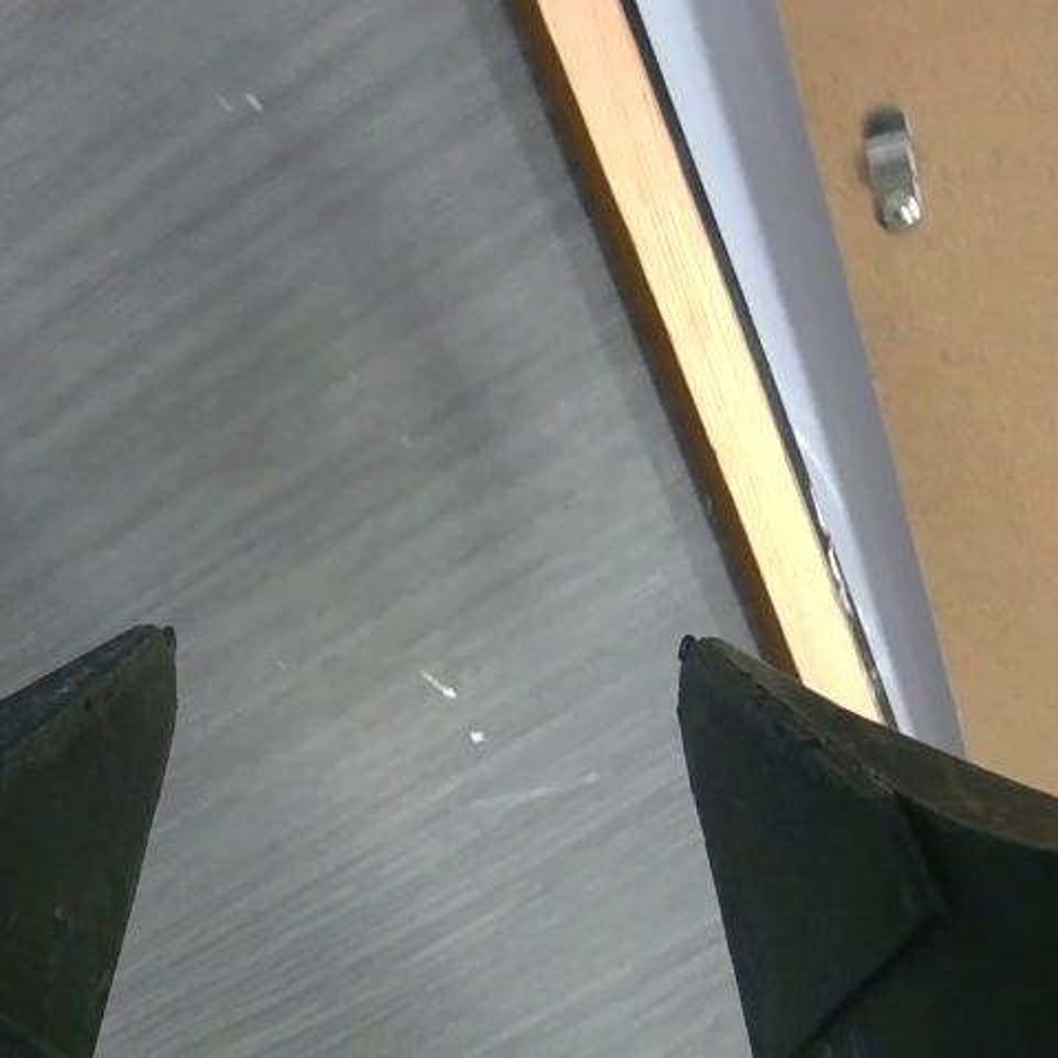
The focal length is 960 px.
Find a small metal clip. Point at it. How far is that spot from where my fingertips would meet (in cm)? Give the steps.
Where the fingertips would meet: at (424, 649), depth ≈ 14.9 cm
Small metal clip: at (884, 126), depth ≈ 21.1 cm
Ahead = object depth − fingertip depth = 21.1 − 14.9 = 6.2 cm
Right of the fingertips ≈ 10.2 cm
Down from the fingertips ≈ -10.9 cm
Straight-line distance = √(ahead² + right² + down²) = √(6.2² + 10.2² + (-10.9)²) = 16.2 cm
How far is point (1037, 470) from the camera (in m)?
0.230
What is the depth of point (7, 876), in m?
0.091
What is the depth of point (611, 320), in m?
0.224
